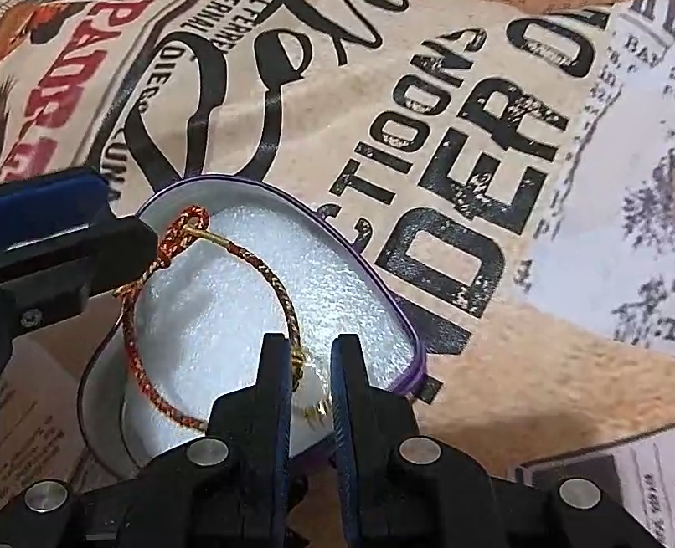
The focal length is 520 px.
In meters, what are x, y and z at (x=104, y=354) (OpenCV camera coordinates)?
(-0.070, 0.026, 0.144)

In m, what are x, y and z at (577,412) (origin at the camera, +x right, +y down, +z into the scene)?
(0.072, 0.042, 0.139)

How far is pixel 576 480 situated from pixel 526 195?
0.13 metres

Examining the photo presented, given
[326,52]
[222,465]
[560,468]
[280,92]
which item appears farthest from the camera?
[326,52]

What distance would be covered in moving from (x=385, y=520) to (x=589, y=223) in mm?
139

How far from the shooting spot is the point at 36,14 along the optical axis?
247 millimetres

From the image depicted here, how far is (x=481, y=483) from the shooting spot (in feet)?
0.24

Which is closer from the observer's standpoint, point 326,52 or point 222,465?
point 222,465

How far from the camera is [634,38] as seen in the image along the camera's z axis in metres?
0.20

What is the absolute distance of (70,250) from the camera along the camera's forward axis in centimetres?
10.7

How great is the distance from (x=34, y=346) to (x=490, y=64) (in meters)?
0.22

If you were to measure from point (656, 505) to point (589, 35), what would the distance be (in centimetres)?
19.3

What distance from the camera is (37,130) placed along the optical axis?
0.20 m

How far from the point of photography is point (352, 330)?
146 millimetres

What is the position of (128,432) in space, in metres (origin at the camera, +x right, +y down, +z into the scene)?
(-0.063, 0.050, 0.144)

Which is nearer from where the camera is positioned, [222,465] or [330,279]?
[222,465]

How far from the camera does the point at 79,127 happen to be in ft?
0.68

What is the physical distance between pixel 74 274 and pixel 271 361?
0.159 ft

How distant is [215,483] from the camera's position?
7.5 centimetres

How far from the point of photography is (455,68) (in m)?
0.20

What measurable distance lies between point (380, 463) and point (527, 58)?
182mm

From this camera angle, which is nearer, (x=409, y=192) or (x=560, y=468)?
(x=560, y=468)

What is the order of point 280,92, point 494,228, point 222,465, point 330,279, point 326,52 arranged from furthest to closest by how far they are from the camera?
point 326,52 → point 280,92 → point 494,228 → point 330,279 → point 222,465
